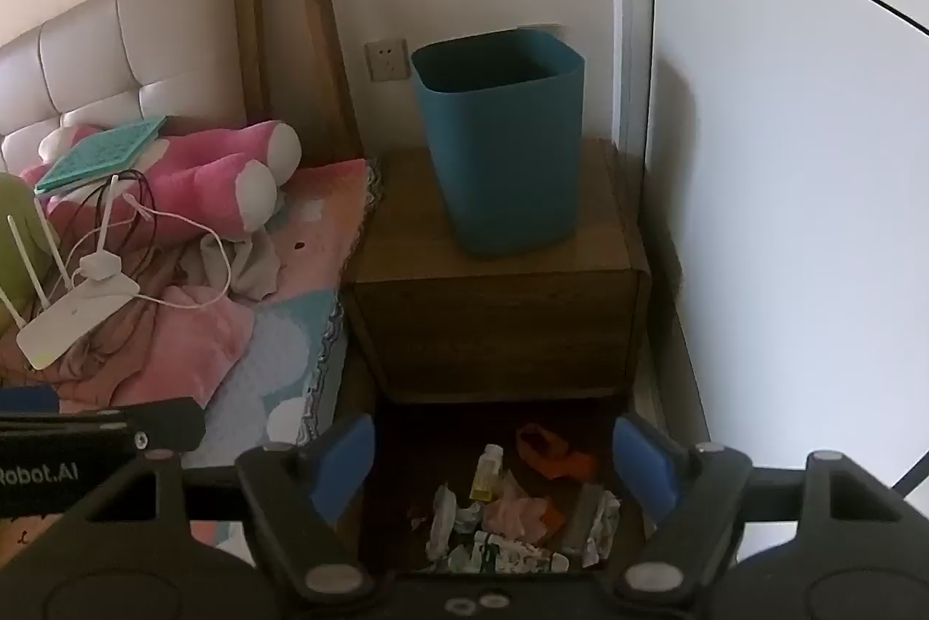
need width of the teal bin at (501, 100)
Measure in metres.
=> 0.205 m
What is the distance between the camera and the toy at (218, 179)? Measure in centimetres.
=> 69.5 cm
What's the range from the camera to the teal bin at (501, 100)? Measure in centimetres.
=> 62.7 cm
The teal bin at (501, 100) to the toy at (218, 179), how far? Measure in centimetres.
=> 40.8 cm
